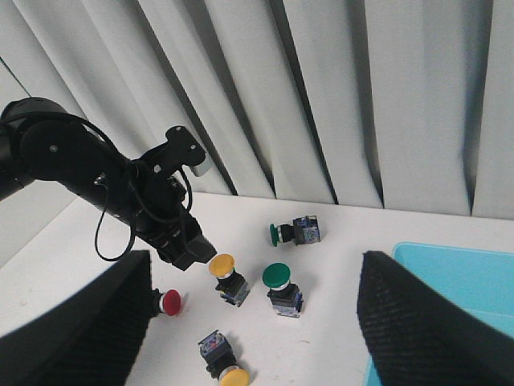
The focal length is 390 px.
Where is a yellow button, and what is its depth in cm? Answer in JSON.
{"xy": [222, 264], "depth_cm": 55.6}
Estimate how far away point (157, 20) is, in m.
0.552
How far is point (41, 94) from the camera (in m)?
0.826
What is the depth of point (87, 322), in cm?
7.5
